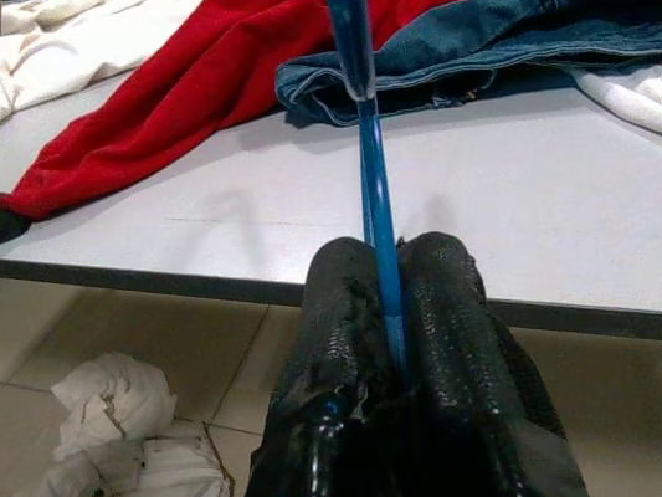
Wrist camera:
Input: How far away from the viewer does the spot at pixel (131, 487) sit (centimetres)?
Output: 88.5 centimetres or so.
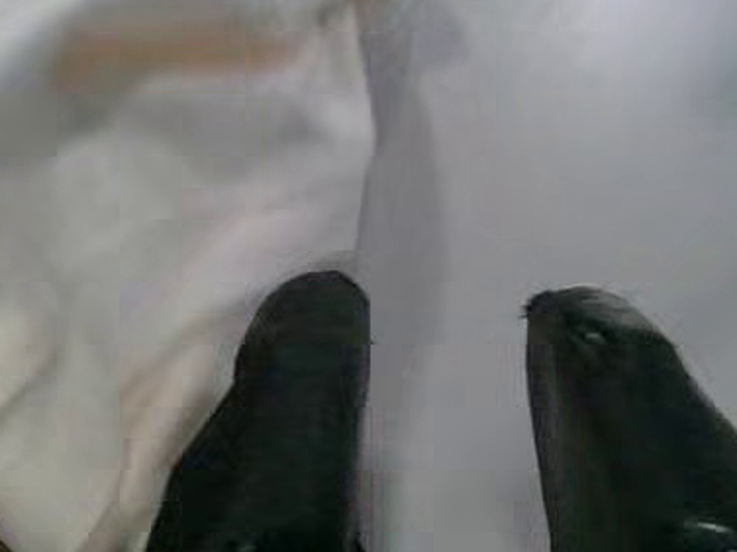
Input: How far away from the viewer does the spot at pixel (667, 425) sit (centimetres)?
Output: 6.9 centimetres or so.
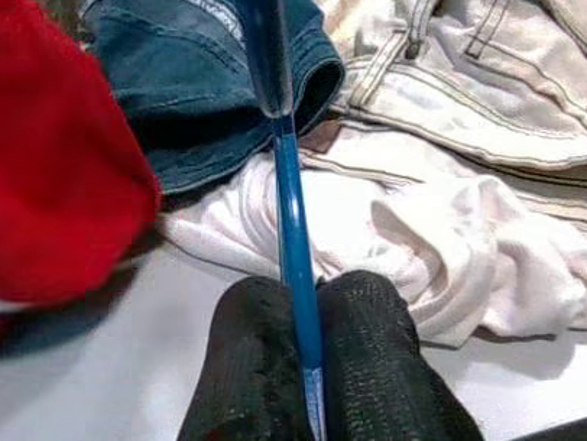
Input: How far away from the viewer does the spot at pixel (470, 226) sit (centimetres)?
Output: 20.5 centimetres or so.
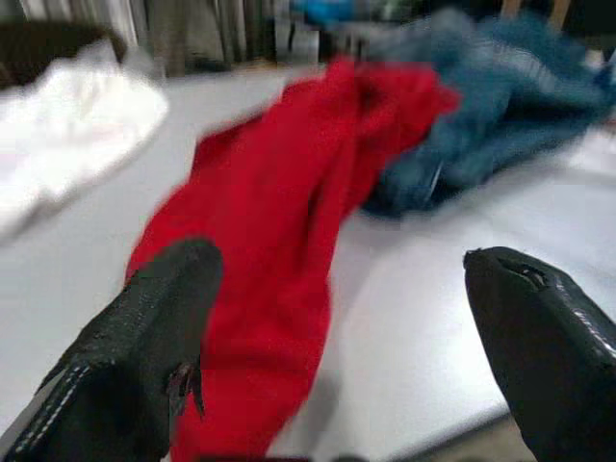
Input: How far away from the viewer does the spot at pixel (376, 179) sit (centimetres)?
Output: 28.6 centimetres or so.
